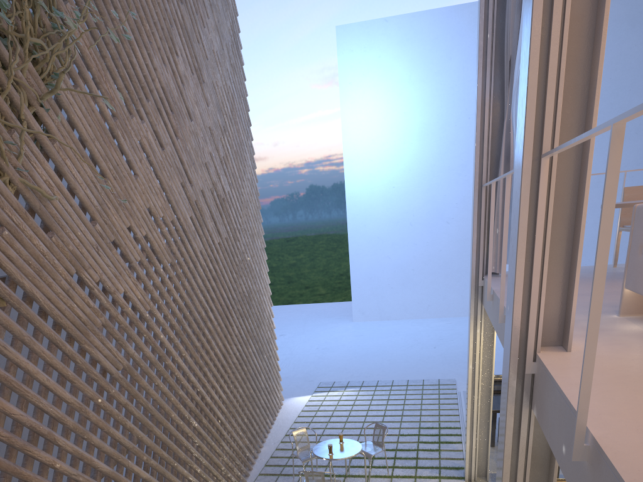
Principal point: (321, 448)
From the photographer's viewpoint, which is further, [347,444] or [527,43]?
[347,444]

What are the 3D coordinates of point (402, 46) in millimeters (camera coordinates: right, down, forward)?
(1208, -6019, 7735)

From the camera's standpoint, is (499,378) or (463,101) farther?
(463,101)

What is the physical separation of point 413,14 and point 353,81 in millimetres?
1163

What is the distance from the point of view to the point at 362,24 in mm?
7717

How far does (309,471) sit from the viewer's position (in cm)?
320

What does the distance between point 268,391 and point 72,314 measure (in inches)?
125

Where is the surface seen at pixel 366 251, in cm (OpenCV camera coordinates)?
(78, -344, 903)

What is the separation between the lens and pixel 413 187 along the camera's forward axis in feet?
27.8

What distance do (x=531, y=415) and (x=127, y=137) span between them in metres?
2.07

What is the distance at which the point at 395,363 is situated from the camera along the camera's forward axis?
6732mm

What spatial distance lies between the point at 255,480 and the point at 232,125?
2757 mm

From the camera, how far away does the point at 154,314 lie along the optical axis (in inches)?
97.4

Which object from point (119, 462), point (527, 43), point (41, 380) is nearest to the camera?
point (527, 43)

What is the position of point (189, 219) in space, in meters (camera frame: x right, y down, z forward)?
(-0.75, -1.31, 2.96)

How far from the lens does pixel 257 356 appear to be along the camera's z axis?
4.49 meters

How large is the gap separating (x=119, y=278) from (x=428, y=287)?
7.75 m

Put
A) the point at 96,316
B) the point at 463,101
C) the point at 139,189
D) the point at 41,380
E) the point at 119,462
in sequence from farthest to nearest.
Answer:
the point at 463,101 > the point at 139,189 > the point at 119,462 > the point at 96,316 > the point at 41,380

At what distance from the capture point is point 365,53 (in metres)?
7.85

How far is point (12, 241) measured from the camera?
1.50 metres

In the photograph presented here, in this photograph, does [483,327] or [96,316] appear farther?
[483,327]

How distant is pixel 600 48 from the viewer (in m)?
1.14

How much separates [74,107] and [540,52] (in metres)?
1.57
